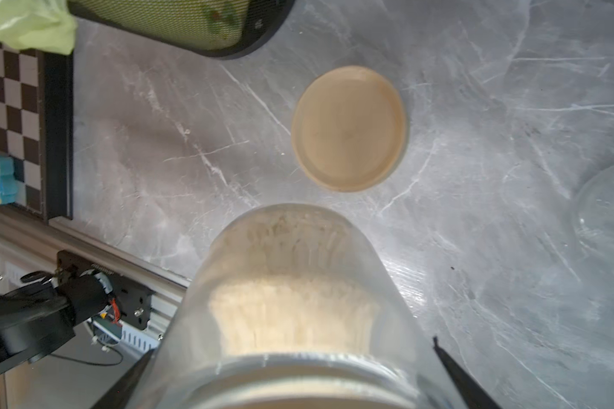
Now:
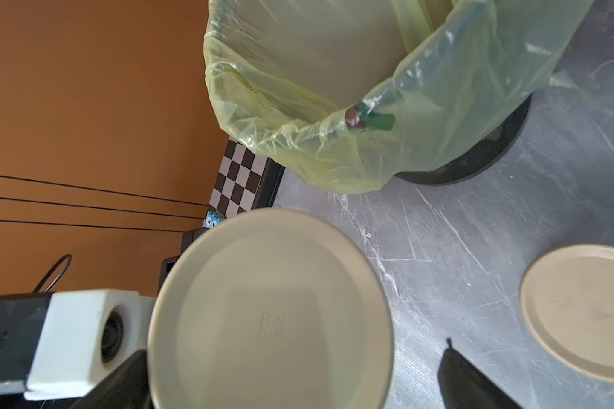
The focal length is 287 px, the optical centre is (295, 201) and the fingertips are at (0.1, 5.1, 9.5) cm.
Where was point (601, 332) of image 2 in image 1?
[348, 151]
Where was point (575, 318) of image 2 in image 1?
[331, 145]
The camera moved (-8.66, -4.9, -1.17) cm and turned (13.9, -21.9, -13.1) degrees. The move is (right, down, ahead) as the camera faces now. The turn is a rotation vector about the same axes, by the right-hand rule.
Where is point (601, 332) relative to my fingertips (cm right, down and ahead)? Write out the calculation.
In image 1: (348, 151)
Lens distortion: small
Without the rotation = (348, 151) rotated by (-13.9, 21.9, 13.1) degrees = (479, 249)
Disparity in x = 479 - 601 = -122 px
Pixels from centre = 479 - 295 = 184 px
Depth = (focal length * move right - pixels from centre * move ahead) / disparity = (287 * (-8.66) - 184 * (-1.17)) / (-122) = (-2485.42 - (-215.28)) / (-122) = -2270.14 / (-122) = 18.6 cm
Right of the camera ≈ 19.9 cm
Down from the camera ≈ 8.0 cm
From the fingertips = (right, down, depth) - fingertips = (19.9, 8.0, 18.6) - (0.1, 5.1, 9.5) = (19.8, 2.9, 9.1) cm
Is that point where the fingertips would close? no
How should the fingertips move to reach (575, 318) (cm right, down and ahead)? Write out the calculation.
In image 1: (331, 145)
Lens distortion: small
Without the rotation = (331, 145) rotated by (-13.9, 21.9, 13.1) degrees = (458, 237)
Disparity in x = 458 - 575 = -117 px
Pixels from centre = 458 - 295 = 163 px
Depth = (focal length * move right - pixels from centre * move ahead) / disparity = (287 * (-8.66) - 163 * (-1.17)) / (-117) = (-2485.42 - (-190.71)) / (-117) = -2294.71 / (-117) = 19.6 cm
Right of the camera ≈ 19.1 cm
Down from the camera ≈ 7.5 cm
From the fingertips = (right, down, depth) - fingertips = (19.1, 7.5, 19.6) - (0.1, 5.1, 9.5) = (19.0, 2.4, 10.1) cm
Is that point where the fingertips would close? no
